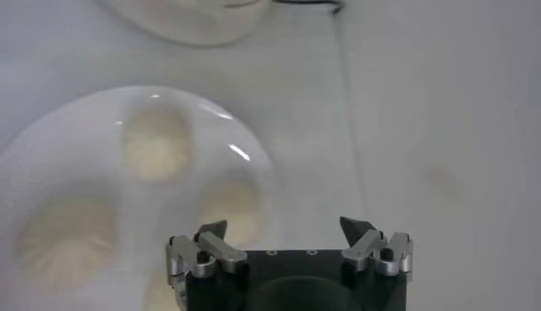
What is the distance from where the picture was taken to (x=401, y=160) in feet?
1.45

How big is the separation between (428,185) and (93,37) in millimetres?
487

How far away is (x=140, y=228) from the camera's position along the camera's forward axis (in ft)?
1.03

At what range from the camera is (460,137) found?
1.199 ft

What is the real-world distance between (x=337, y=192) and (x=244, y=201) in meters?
0.17

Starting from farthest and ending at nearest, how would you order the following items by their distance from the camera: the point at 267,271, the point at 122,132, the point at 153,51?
the point at 153,51, the point at 122,132, the point at 267,271

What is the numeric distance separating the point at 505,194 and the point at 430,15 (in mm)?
259

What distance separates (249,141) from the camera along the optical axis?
15.18 inches

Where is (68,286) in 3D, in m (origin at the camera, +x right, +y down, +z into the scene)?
(-0.203, 0.124, 0.274)

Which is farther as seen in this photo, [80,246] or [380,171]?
[380,171]

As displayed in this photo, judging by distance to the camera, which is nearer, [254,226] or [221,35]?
[254,226]

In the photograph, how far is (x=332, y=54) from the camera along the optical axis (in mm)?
529

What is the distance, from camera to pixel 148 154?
0.33 meters

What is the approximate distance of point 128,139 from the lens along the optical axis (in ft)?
1.04

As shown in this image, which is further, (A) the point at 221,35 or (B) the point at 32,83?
(A) the point at 221,35

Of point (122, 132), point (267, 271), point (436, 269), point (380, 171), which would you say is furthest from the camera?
point (380, 171)

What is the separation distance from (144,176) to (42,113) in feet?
0.40

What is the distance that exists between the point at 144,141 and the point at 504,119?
1.392 feet

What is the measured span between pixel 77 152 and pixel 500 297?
20.27 inches

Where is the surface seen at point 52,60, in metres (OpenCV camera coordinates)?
(-0.246, -0.112, 0.308)

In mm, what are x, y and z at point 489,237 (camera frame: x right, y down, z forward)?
(269, 96, 342)

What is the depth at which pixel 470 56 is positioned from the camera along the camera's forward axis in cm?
35.1

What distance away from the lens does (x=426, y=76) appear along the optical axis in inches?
15.77
